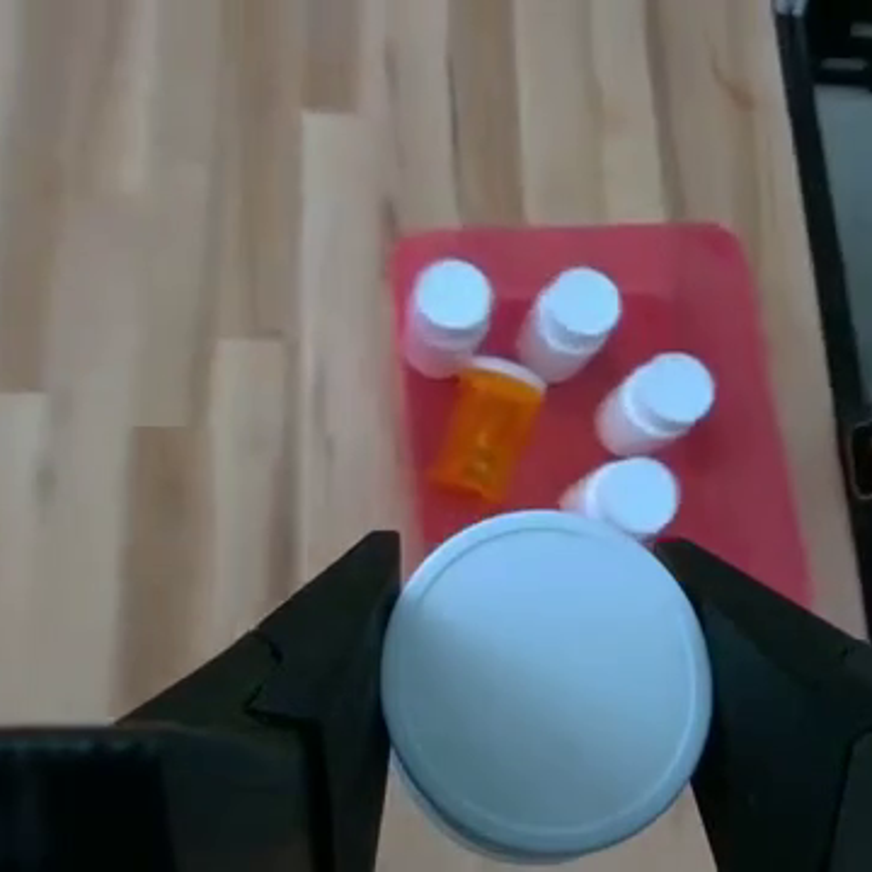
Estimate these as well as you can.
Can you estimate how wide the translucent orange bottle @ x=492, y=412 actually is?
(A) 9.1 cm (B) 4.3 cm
(B)
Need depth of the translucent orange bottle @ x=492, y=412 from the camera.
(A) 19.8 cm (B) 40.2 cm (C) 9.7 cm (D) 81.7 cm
(B)
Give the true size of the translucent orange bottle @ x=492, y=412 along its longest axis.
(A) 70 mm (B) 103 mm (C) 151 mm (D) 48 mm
(A)
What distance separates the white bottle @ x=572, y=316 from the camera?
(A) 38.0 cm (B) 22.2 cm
(A)
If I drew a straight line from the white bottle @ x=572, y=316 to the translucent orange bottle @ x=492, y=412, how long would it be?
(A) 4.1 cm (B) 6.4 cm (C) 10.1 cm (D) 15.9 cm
(B)
